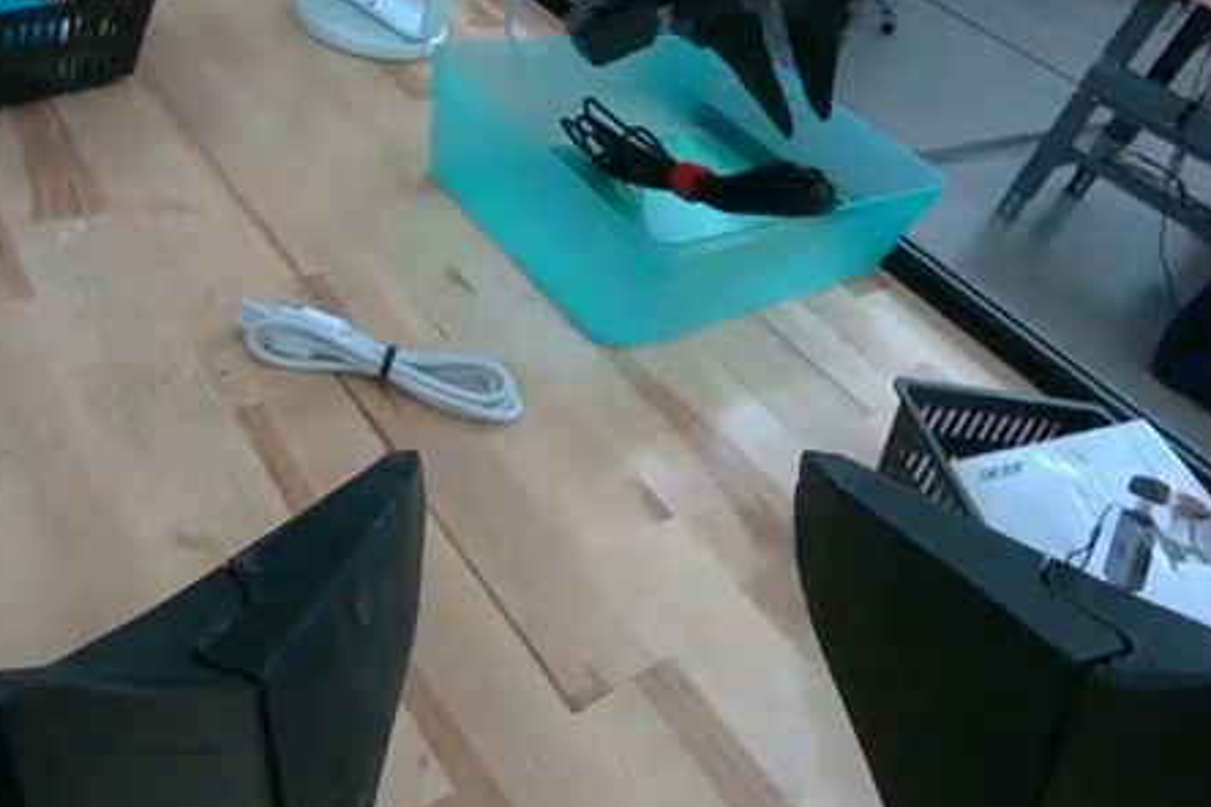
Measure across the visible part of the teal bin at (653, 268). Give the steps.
Actual size ≈ 27.5 cm
Edges: (445, 188), (933, 200)
Apparent size = sqrt((933 - 445)^2 + (200 - 188)^2) = 488 px
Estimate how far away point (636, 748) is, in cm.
26.9
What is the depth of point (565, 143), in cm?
54.8
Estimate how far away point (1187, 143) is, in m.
2.534
